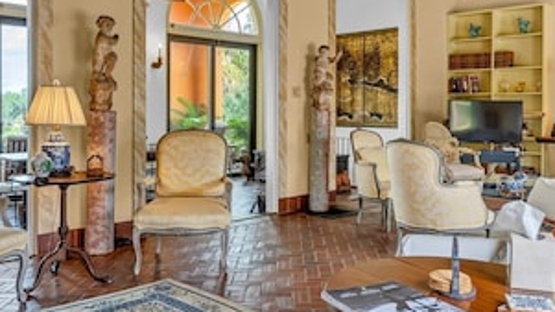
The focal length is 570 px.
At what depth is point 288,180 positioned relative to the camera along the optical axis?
6.73 m

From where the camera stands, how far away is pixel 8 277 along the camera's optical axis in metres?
4.36

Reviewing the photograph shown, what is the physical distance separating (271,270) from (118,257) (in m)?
1.34

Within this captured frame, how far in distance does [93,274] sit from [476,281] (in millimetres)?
2935

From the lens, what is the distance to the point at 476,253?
2.61 meters

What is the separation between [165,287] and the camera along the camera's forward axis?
13.2ft

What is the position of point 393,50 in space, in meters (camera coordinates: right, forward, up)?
(2.14, 10.21, 1.93)

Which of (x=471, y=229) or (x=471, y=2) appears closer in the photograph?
(x=471, y=229)

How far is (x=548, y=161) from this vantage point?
25.8 feet

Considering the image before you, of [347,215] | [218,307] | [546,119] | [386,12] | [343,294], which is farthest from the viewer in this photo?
[386,12]

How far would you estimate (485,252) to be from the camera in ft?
8.51

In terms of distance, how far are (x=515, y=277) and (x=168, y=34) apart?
331 inches

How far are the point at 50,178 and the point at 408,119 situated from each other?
18.6 feet

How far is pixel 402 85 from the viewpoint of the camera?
8486 millimetres

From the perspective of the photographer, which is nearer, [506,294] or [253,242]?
[506,294]

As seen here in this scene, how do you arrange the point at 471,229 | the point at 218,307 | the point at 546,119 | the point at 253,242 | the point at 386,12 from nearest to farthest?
the point at 218,307 → the point at 471,229 → the point at 253,242 → the point at 546,119 → the point at 386,12

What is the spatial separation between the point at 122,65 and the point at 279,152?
213 centimetres

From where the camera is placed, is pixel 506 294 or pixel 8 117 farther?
pixel 8 117

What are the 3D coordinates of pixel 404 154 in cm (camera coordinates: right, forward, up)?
(99, 437, 2)

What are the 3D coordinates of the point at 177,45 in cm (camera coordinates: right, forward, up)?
(-167, 981, 190)

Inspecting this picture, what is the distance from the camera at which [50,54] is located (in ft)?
15.8

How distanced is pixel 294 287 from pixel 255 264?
615 mm

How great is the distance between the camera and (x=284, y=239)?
213 inches
